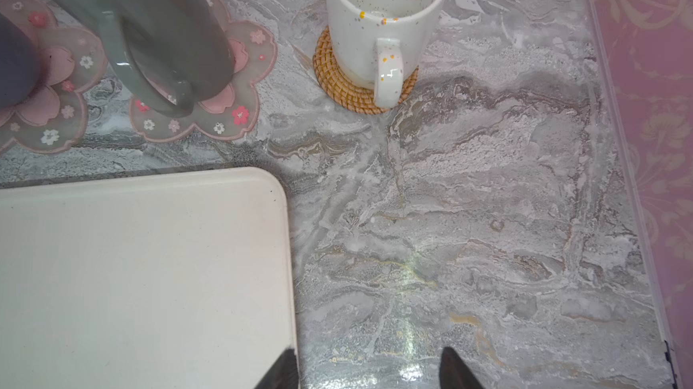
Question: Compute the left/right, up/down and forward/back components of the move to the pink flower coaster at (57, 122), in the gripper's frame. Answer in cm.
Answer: You'd move 28.5 cm left, 4.4 cm up and 20.0 cm forward.

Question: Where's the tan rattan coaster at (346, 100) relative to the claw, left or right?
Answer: Confirmed: left.

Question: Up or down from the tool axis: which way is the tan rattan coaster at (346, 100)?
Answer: To aim directly at the tan rattan coaster at (346, 100), the end effector must shift, in its own frame, up.

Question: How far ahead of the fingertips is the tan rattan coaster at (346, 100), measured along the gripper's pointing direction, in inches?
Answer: I'd say 8.8 in.

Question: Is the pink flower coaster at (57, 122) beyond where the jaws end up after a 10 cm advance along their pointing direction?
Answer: yes

